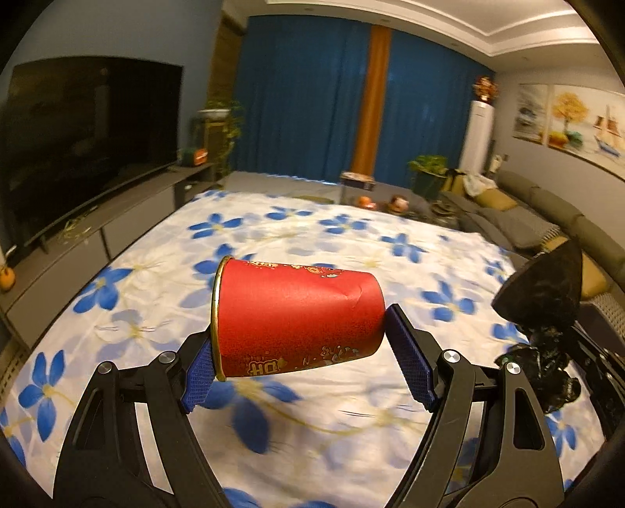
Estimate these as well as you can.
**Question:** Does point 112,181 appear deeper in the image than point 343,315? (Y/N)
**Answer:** Y

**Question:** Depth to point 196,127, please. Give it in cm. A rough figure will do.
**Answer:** 186 cm

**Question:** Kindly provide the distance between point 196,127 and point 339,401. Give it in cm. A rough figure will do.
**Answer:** 238 cm

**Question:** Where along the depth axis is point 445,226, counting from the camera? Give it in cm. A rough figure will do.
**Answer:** 87 cm

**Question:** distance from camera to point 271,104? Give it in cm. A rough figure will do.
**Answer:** 274 cm

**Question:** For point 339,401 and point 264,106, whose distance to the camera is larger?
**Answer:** point 264,106

